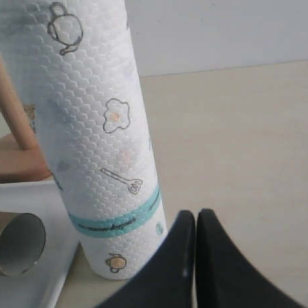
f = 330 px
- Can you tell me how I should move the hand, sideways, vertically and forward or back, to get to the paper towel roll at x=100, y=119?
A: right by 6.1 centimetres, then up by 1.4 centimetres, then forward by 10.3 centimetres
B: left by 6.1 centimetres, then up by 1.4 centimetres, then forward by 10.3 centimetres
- B
